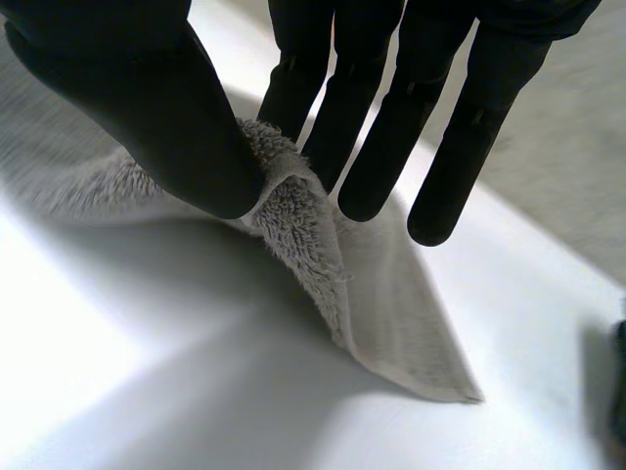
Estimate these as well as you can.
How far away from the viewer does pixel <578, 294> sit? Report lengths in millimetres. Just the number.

468

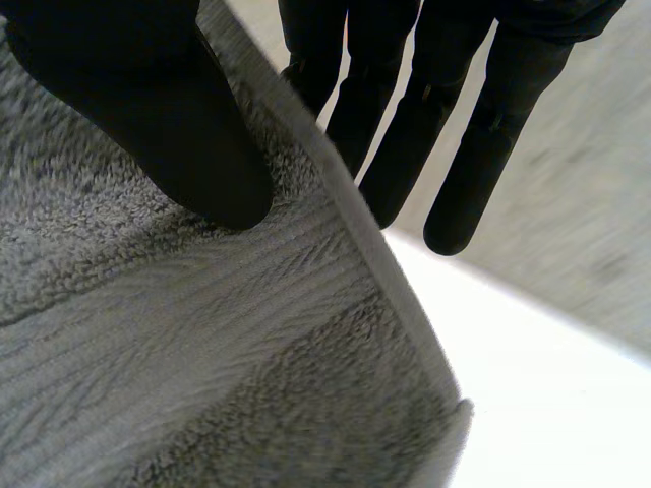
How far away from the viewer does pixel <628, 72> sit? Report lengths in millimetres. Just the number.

381

